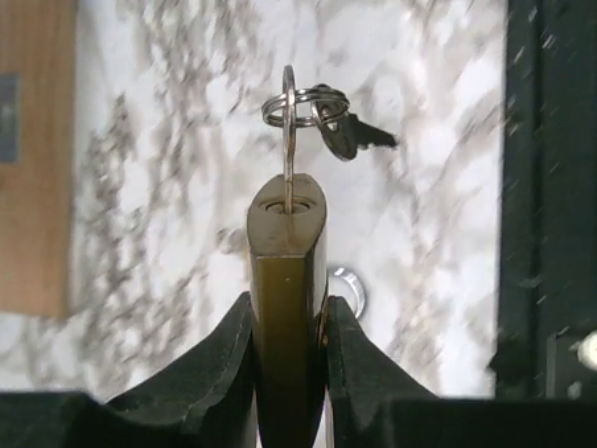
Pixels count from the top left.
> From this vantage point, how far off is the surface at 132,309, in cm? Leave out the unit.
54.4
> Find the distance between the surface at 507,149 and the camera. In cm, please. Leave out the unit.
40.4
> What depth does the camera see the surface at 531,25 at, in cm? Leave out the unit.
39.8
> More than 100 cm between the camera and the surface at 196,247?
no
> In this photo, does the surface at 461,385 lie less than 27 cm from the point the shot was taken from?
no
